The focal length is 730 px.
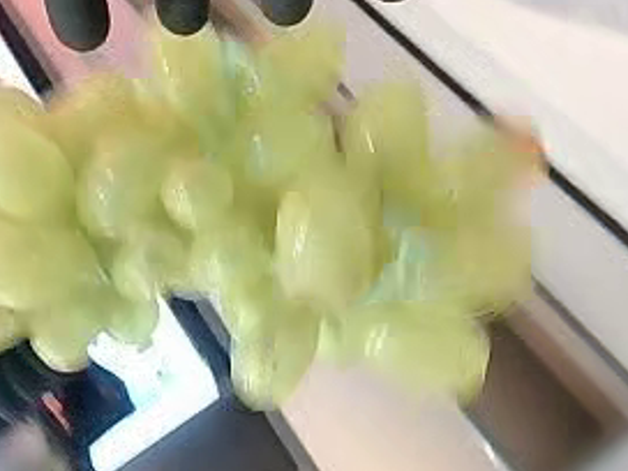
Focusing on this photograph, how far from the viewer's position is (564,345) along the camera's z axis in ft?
4.811

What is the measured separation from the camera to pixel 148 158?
0.451 ft

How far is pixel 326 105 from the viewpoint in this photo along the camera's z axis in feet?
0.365

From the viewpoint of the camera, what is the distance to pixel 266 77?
145 millimetres

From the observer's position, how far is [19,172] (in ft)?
0.449

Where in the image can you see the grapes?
(225, 211)

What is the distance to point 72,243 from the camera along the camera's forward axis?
0.141 m

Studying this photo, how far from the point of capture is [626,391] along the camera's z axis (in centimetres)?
144.8
